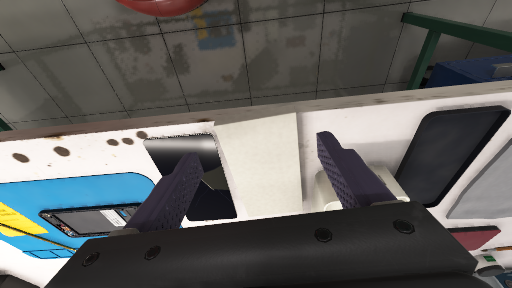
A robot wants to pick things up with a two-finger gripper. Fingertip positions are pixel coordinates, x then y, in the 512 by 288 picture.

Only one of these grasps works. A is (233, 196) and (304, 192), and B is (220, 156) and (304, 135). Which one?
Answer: B

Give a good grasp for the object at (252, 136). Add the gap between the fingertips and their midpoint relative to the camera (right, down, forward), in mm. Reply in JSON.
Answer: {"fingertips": [[231, 182], [305, 157]], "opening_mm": 90, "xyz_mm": [12, 30, 224]}

